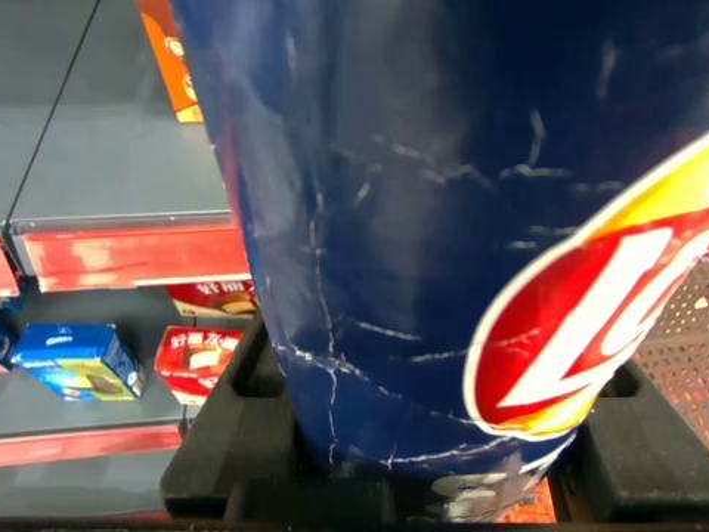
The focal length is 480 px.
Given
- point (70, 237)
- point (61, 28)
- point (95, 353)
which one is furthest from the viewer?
point (95, 353)

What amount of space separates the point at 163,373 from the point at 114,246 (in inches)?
11.73

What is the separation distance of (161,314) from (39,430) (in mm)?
197

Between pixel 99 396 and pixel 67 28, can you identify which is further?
pixel 99 396

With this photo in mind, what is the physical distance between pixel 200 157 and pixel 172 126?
0.040 metres

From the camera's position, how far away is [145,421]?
24.66 inches

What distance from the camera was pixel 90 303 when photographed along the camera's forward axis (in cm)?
68.4

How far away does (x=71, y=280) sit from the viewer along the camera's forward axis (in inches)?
12.73

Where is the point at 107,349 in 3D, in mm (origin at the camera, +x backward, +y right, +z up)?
(-567, -280, -95)

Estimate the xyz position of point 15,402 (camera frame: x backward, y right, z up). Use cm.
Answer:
(-63.6, -42.7, -17.3)

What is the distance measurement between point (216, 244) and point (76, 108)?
6.52 inches

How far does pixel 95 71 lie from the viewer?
15.72 inches

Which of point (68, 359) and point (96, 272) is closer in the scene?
point (96, 272)

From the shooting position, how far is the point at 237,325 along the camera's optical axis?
2.100ft

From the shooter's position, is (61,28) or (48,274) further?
(61,28)

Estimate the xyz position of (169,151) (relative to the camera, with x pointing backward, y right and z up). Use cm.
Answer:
(-35.2, -13.1, 8.1)

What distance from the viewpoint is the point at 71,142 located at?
35.5 cm

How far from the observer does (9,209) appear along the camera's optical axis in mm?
321

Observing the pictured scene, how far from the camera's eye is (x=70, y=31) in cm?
42.5

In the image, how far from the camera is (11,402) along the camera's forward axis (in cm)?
63.6

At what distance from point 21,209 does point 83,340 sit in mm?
294

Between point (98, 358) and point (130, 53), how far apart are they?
332mm

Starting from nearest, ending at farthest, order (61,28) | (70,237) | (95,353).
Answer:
(70,237) < (61,28) < (95,353)
